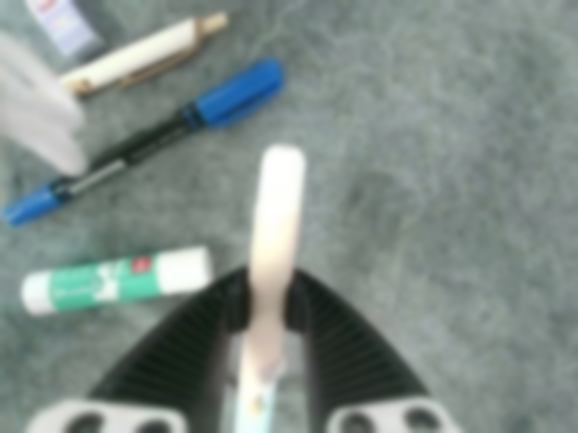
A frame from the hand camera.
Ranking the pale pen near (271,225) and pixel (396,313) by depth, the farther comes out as pixel (396,313).
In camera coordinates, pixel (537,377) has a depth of 207 mm.
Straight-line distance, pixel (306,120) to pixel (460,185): 81 mm.
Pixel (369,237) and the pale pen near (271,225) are 89 mm apart.
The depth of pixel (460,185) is 199 mm.
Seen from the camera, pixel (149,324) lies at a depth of 200 mm.
